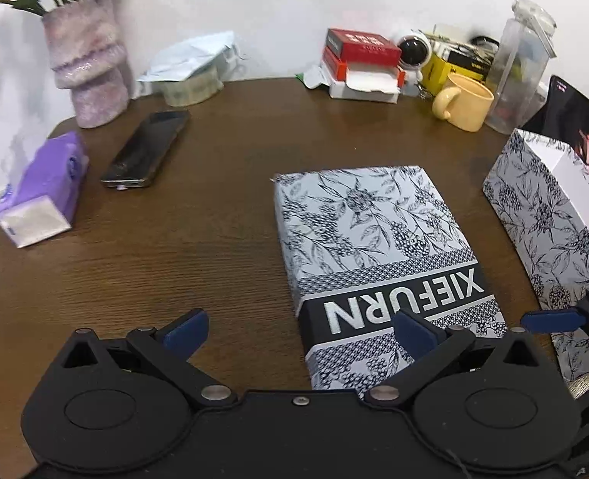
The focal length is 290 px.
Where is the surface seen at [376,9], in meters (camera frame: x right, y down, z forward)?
(0.143, -0.406, 0.370)

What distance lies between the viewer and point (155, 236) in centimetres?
30.4

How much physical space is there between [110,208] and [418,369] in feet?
1.256

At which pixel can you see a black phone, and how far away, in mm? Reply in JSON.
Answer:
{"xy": [147, 149], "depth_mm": 348}

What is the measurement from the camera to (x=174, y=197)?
1.092ft

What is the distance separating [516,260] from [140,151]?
50.9 centimetres

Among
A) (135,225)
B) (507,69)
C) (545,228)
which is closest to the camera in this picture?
(545,228)

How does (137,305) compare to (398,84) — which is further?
(398,84)

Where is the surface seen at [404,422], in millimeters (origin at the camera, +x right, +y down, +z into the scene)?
(23, 38, 48)

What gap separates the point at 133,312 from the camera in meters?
0.251

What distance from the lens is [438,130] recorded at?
1.370 feet

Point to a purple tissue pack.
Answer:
(44, 190)

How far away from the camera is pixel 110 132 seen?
394mm

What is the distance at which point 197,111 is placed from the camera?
0.424 m

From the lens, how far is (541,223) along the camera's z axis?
223 millimetres

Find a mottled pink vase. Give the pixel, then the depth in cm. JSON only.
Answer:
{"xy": [90, 68], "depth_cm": 31.9}

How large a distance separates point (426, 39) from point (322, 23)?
0.629 feet

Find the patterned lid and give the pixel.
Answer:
[374,251]

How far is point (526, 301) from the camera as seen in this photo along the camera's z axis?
0.241 metres

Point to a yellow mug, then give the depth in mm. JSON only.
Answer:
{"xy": [466, 102], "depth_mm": 374}

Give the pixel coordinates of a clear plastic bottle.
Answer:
(519, 59)

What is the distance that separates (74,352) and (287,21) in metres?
0.507

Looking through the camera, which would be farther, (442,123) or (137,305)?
(442,123)
